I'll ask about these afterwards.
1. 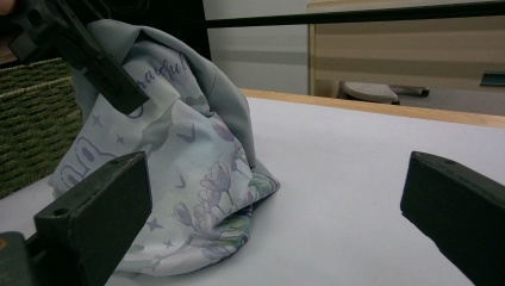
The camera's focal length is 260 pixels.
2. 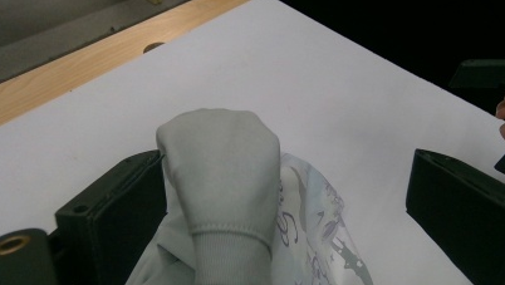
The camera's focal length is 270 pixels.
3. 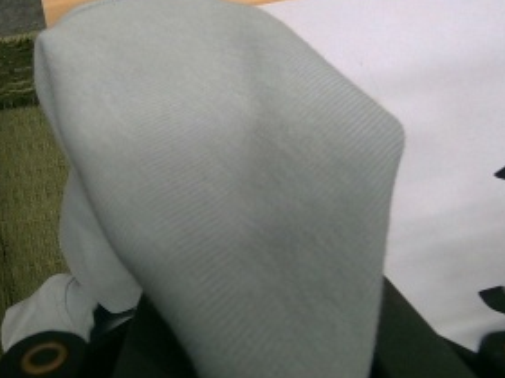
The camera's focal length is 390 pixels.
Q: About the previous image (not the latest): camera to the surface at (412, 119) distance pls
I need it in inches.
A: 15.2
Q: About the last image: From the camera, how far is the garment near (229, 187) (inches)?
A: 2.5
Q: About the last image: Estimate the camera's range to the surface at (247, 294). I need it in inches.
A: 2.4
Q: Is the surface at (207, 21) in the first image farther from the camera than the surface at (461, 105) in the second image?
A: yep
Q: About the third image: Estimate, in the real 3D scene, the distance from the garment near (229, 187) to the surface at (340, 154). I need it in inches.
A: 0.7
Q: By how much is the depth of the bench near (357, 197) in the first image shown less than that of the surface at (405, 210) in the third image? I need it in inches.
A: 7.6
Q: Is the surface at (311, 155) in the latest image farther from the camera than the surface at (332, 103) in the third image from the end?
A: nope
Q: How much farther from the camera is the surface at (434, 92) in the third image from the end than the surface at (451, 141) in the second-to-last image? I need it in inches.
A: 58.9
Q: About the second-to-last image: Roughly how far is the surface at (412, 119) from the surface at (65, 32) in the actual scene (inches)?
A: 61.2
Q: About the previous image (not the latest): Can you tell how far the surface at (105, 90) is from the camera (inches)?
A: 14.1
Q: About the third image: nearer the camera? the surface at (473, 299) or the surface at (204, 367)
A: surface at (204, 367)
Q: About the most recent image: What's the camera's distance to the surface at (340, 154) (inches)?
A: 2.6
